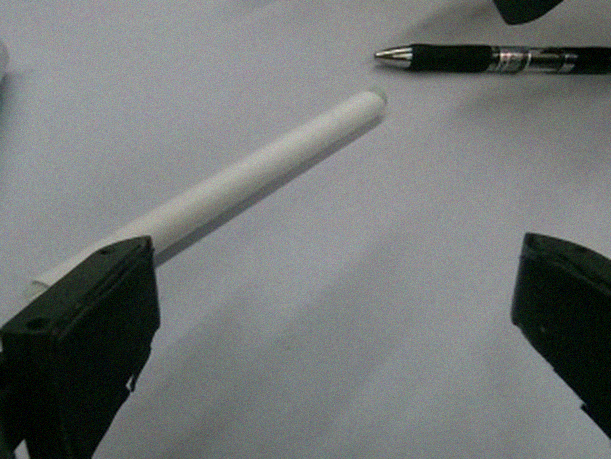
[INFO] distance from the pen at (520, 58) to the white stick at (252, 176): 14.4 centimetres
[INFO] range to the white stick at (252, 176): 14.6 centimetres
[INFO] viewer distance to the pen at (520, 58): 19.7 centimetres
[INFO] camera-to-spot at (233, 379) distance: 11.9 centimetres
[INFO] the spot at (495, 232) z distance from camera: 15.4 centimetres
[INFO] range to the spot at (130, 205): 14.4 centimetres
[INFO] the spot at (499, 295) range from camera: 14.1 centimetres
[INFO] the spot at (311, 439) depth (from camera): 11.3 centimetres
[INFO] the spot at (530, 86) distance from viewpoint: 19.9 centimetres
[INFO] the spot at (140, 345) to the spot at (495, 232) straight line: 12.8 centimetres
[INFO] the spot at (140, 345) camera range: 8.1 centimetres
